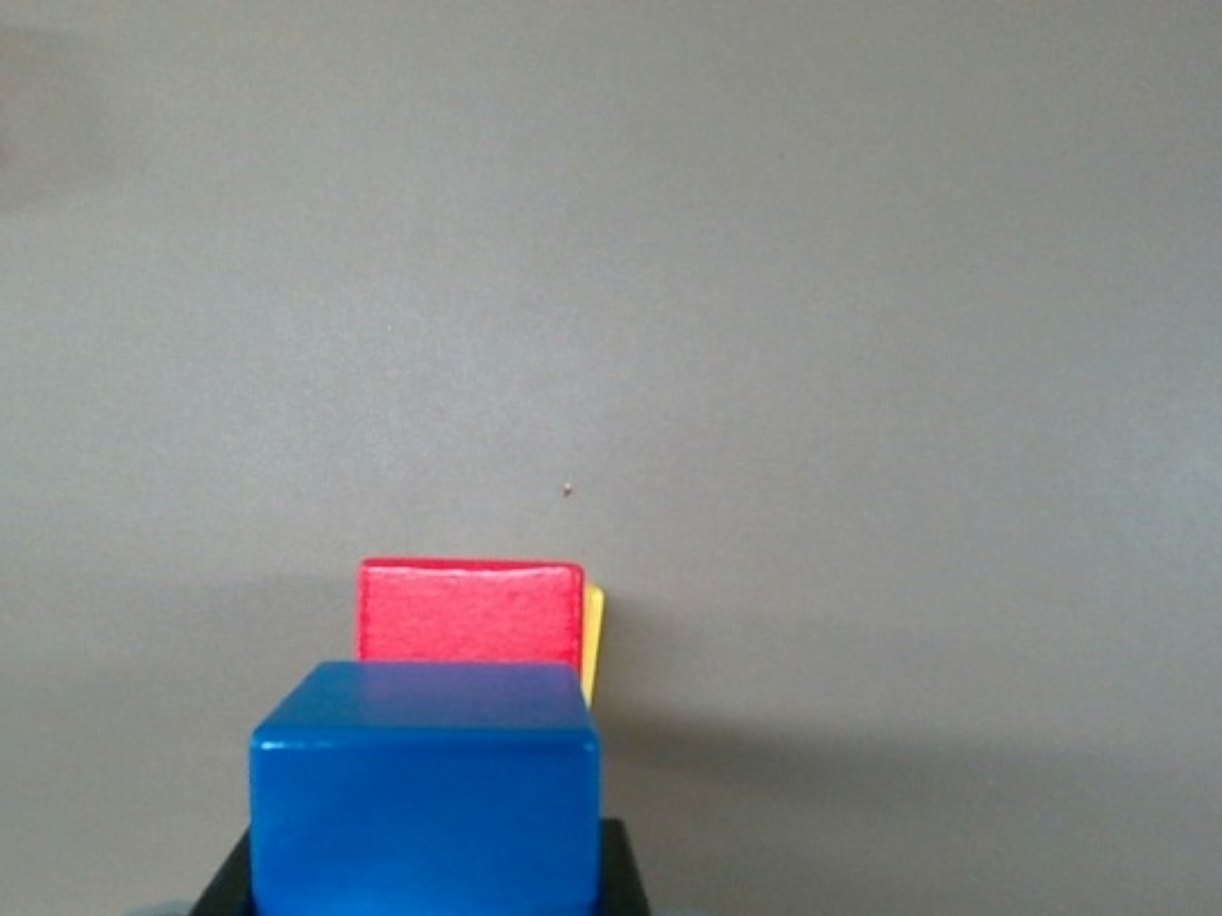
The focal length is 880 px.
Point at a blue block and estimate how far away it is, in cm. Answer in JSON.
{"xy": [425, 853], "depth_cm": 12.8}
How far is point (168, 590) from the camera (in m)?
0.299
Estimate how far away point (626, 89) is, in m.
0.289
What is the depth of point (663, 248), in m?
0.287
